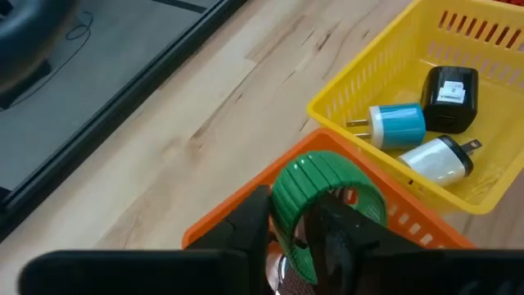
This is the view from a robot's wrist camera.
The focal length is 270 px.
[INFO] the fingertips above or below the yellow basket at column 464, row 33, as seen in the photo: below
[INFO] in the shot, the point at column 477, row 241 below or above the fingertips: below
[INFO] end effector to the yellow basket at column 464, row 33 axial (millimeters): 129
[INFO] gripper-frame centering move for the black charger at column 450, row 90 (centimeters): right: 12.0, then up: 3.2
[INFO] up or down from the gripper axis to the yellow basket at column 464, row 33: up
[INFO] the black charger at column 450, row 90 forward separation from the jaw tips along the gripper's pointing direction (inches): 3.6
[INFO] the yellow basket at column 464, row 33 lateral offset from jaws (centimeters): right: 14.7
